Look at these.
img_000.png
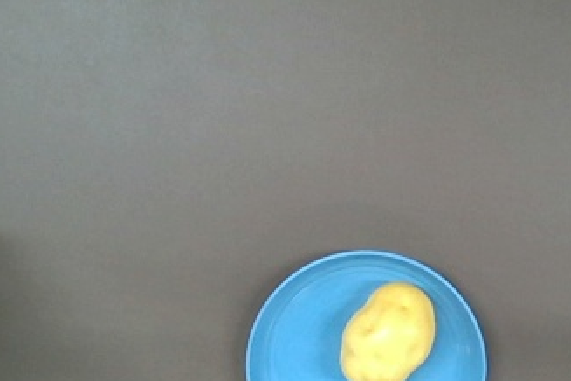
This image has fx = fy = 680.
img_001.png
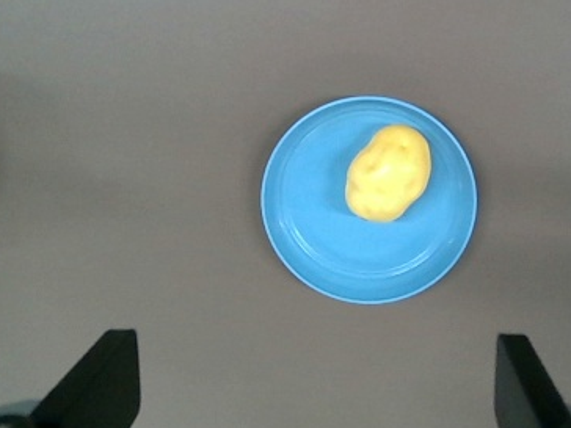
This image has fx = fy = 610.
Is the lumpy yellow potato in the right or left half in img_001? right
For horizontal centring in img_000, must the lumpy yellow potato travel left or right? left
